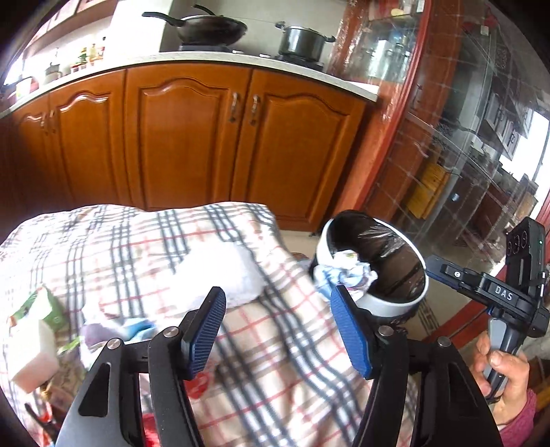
What's the camera's distance to the surface at <281, 380>? No need to be exact. Tell me briefly.
=> Approximately 16cm.
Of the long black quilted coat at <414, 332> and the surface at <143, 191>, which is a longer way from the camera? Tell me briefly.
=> This photo doesn't show any long black quilted coat.
Where in the image do you see the plaid cloth, and how far from the camera (in centimetres)?
=> <240, 360>, 16cm
